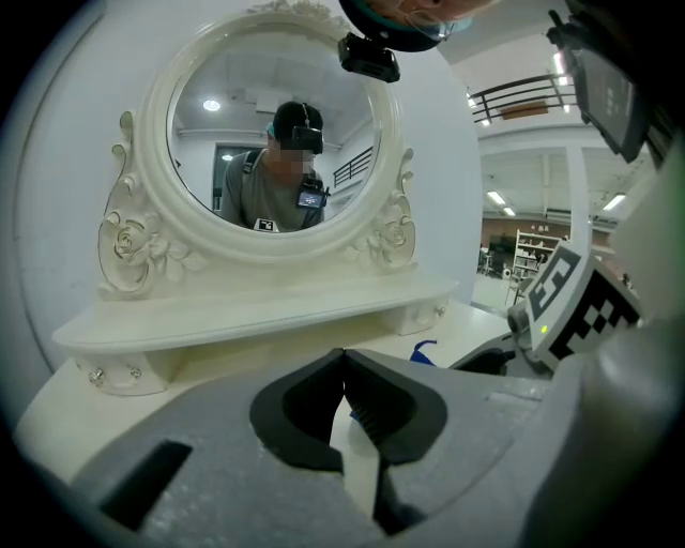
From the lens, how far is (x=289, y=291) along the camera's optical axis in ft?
0.862

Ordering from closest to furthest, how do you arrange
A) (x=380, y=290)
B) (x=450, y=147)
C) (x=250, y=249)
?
(x=250, y=249) < (x=380, y=290) < (x=450, y=147)

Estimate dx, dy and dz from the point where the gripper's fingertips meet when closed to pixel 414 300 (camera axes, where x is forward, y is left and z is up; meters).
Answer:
(0.137, -0.107, 0.006)

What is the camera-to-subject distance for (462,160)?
53.5 centimetres

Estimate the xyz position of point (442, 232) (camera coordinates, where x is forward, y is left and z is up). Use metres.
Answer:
(0.518, -0.354, 0.138)

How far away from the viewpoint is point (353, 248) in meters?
0.321

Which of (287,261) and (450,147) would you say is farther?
(450,147)

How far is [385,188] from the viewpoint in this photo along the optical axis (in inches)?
12.34

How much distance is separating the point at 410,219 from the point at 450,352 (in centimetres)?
30.1

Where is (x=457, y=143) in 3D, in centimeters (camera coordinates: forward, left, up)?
(49.8, -48.8, 54.7)

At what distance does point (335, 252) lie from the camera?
0.988 ft

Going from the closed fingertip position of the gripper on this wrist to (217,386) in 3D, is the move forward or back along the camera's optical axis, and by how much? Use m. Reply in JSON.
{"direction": "back", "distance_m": 0.059}

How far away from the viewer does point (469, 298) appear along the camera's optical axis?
0.787 meters

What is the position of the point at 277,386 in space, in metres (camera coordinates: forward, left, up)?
(0.059, 0.029, -0.051)

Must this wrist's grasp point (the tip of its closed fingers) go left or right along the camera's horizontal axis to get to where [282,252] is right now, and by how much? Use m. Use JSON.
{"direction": "left", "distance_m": 0.105}

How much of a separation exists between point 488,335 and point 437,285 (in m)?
0.164

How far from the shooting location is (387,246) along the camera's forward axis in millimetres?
347

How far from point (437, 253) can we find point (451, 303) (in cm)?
18.7

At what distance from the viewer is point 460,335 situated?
27.7 cm

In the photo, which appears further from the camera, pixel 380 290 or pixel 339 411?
pixel 380 290

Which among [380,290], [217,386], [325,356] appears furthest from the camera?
[380,290]

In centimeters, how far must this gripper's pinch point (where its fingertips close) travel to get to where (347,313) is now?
9.1

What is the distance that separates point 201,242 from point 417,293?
1.136 feet

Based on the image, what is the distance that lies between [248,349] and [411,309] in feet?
0.945

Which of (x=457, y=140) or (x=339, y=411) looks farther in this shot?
(x=457, y=140)

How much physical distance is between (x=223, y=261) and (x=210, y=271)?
27 mm

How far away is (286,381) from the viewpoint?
63 millimetres
